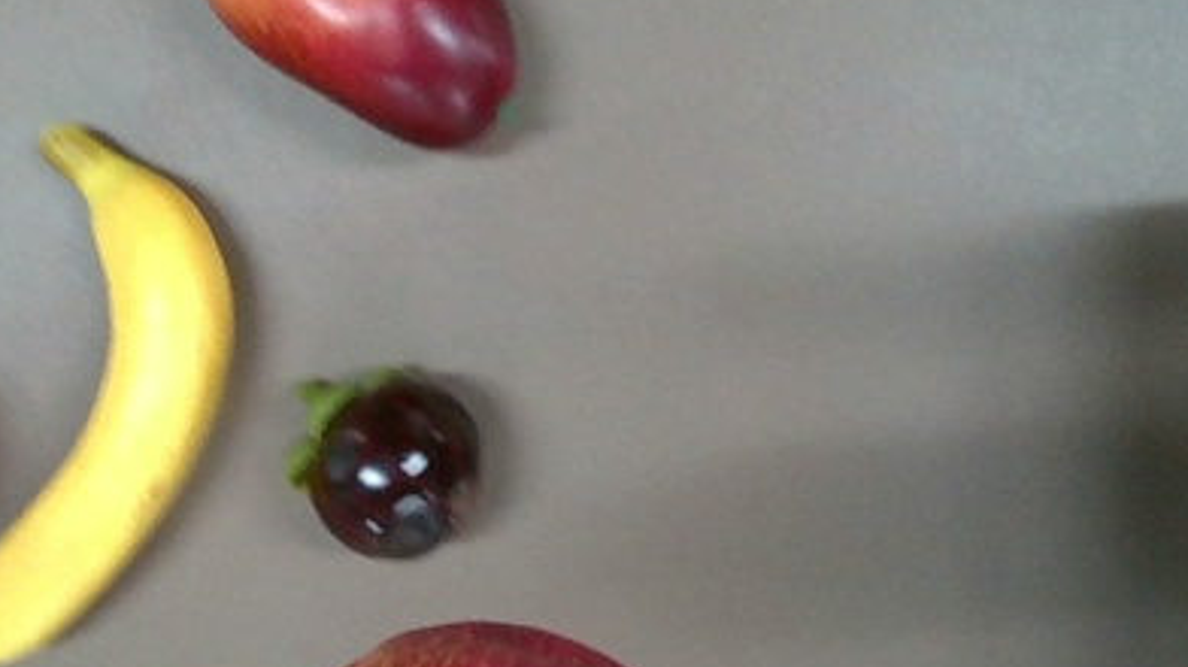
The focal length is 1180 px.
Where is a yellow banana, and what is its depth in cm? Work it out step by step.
Position in the image: (95, 510)
Edge pixels: (57, 638), (151, 172)
Size in pixels = √((151 − 57)² + (638 − 172)²) = 475 px
Real size ≈ 16.4 cm
Distance from the camera = focal length × real size ÷ size in pixels = 1180 × 16.4 ÷ 475 = 40.7 cm
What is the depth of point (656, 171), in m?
0.41
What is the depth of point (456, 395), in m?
0.42
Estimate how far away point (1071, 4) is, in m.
0.40
